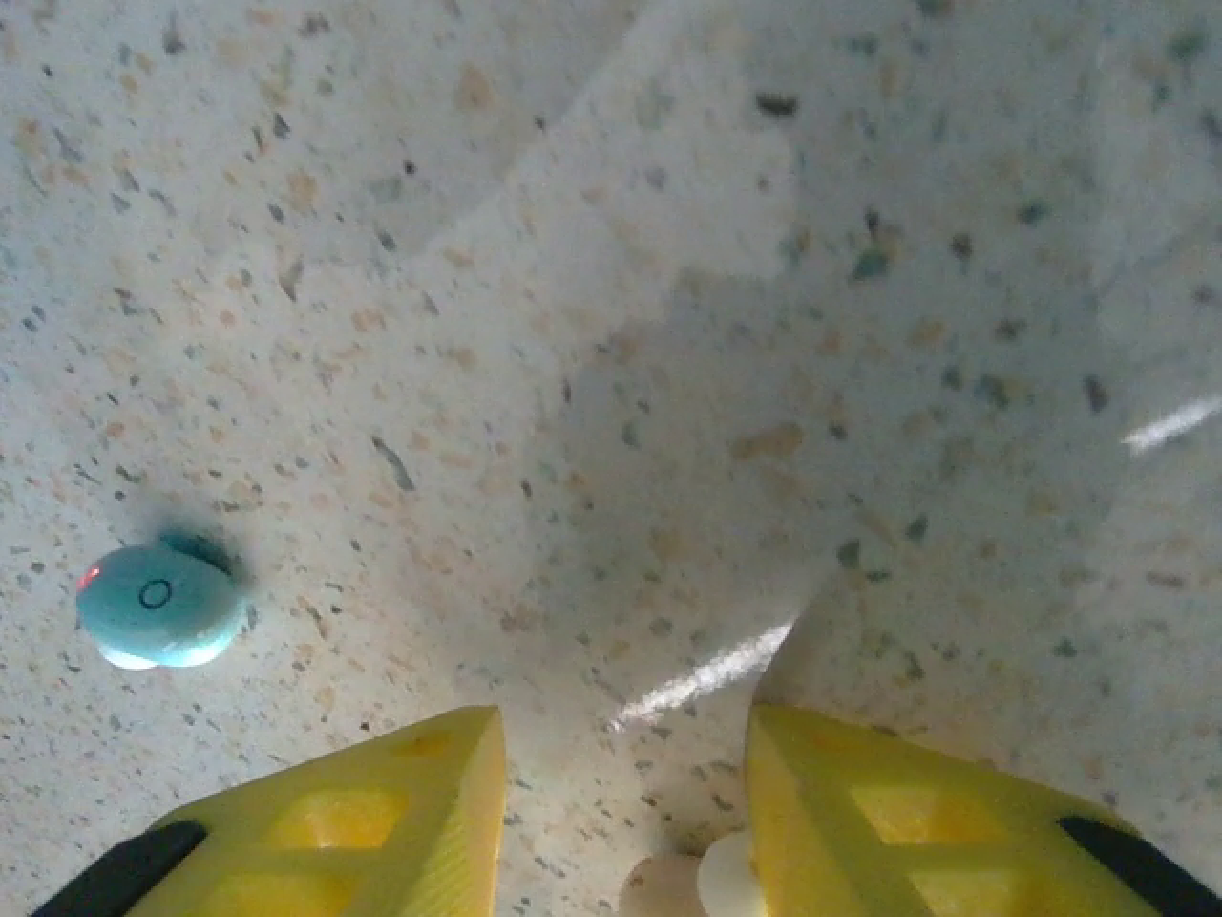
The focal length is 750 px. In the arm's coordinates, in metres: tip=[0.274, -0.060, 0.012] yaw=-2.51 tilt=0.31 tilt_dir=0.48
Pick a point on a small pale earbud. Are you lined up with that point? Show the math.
Small pale earbud: at (684, 887)
Where the gripper would land: (633, 723)
Error right in the picture ~ 0.008 m
Error up in the picture ~ -0.023 m
Picture right, in the arm's axes = (cos(yaw), sin(yaw)) = (cos(-2.51), sin(-2.51)) = (-0.807, -0.590)
Picture up, in the arm's axes = (-sin(yaw), cos(yaw)) = (0.590, -0.807)
Move = error right * picture right + error up * picture up = 0.008 * (-0.807, -0.590) + (-0.023) * (0.590, -0.807) = (-0.020, 0.014) m
Target = tip + move = (0.274, -0.060) + (-0.020, 0.014) = (0.254, -0.046) m
Length of the move = sqrt((-0.020)**2 + 0.014**2) = 0.024 m
Lined up (within 0.02 m)? 0.024 >= 0.02, so no
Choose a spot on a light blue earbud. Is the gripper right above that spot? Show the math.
Light blue earbud: at (165, 604)
Where the gripper would land: (633, 723)
Error right in the picture ~ -0.062 m
Error up in the picture ~ 0.013 m
Picture right, in the arm's axes = (cos(yaw), sin(yaw)) = (cos(-2.51), sin(-2.51)) = (-0.807, -0.590)
Picture up, in the arm's axes = (-sin(yaw), cos(yaw)) = (0.590, -0.807)
Move = error right * picture right + error up * picture up = -0.062 * (-0.807, -0.590) + 0.013 * (0.590, -0.807) = (0.058, 0.026) m
Target = tip + move = (0.274, -0.060) + (0.058, 0.026) = (0.332, -0.034) m
Length of the move = sqrt(0.058**2 + 0.026**2) = 0.064 m
Lined up (within 0.02 m)? 0.064 >= 0.02, so no
